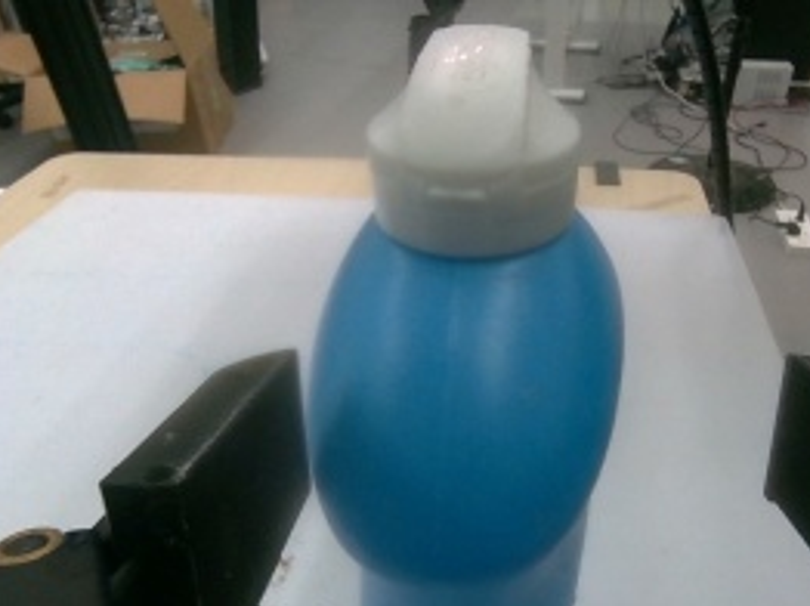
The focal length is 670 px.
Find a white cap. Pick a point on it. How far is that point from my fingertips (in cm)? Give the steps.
Where the fingertips would meet: at (530, 416), depth ≈ 11.4 cm
White cap: at (474, 134), depth ≈ 9.3 cm
Forward = object depth - fingertip depth = 9.3 - 11.4 = -2.1 cm
Right of the fingertips ≈ -0.9 cm
Down from the fingertips ≈ -4.0 cm
Straight-line distance = √(forward² + right² + down²) = √((-2.1)² + (-0.9)² + (-4.0)²) = 4.6 cm
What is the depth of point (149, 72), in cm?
224.9
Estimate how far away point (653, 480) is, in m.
0.30
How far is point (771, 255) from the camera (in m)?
1.63
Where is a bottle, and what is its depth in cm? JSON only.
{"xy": [471, 332], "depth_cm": 9.6}
